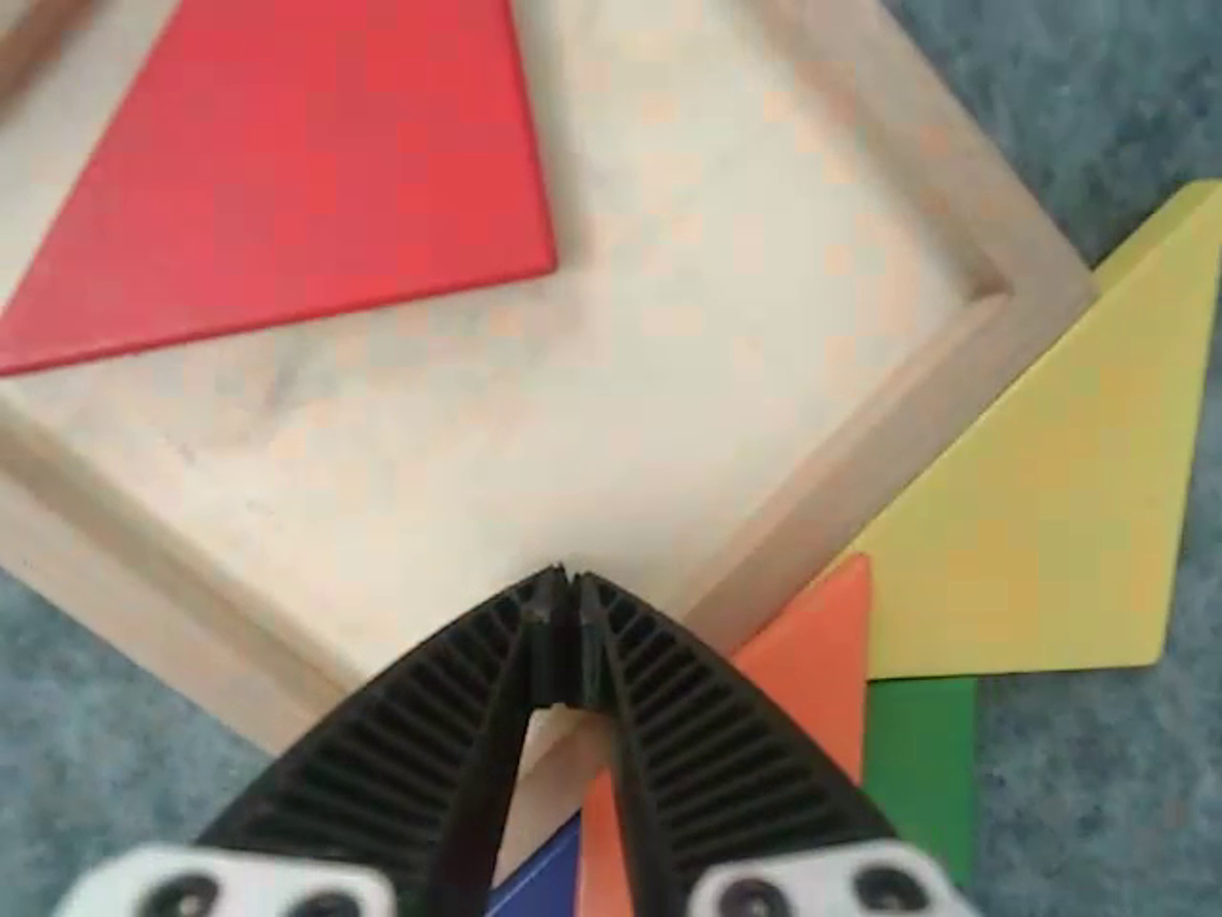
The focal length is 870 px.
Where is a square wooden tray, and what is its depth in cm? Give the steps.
Pixel: (808, 276)
Edges: (154, 671), (945, 90)
Size in the image = √((945 − 154)² + (671 − 90)²) = 981 px
Actual size ≈ 12.8 cm
Distance = focal length × actual size / size in the image = 870 × 12.8 / 981 = 11.4 cm
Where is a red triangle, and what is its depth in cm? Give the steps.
Pixel: (308, 157)
Edges: (72, 191), (527, 108)
Size in the image = √((527 − 72)² + (191 − 108)²) = 463 px
Actual size ≈ 5.7 cm
Distance = focal length × actual size / size in the image = 870 × 5.7 / 463 = 10.7 cm
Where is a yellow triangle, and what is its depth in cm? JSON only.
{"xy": [1024, 558], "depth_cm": 12.8}
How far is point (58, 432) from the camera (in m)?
0.115
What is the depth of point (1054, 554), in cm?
12.8
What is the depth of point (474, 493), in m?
0.123
